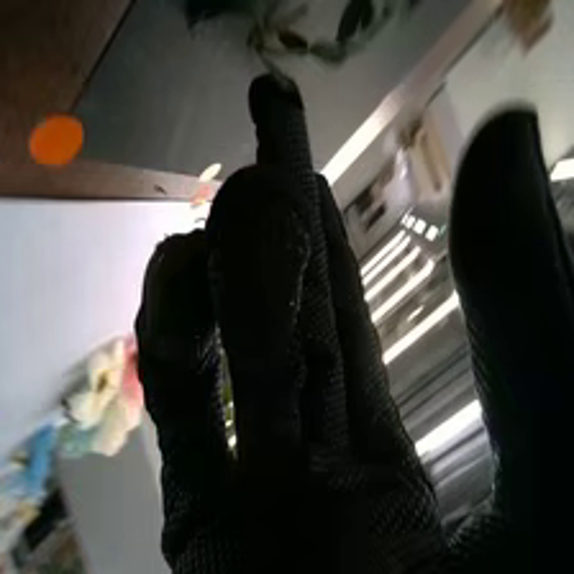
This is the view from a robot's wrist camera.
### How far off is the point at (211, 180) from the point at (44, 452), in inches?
9.9 in.

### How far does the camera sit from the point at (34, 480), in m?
0.276 m.

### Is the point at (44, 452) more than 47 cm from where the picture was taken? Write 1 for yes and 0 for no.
0

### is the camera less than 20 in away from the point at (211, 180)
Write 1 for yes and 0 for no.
1

